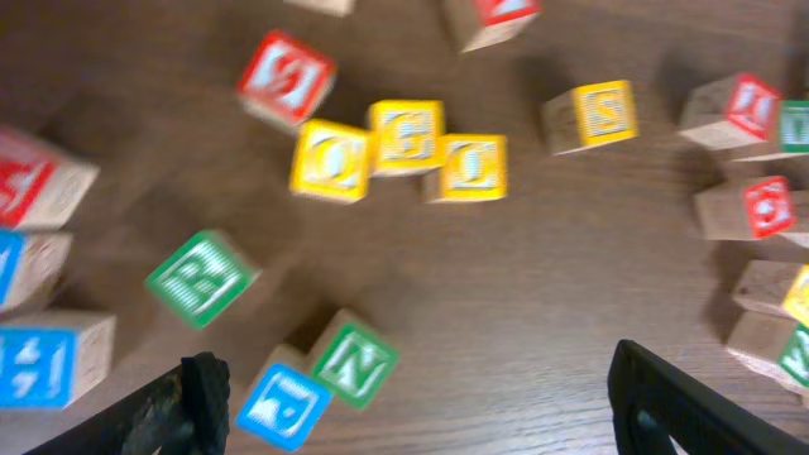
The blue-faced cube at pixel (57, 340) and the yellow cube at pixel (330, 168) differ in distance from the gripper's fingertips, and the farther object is the blue-faced cube.
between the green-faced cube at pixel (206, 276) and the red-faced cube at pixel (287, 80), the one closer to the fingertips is the green-faced cube.
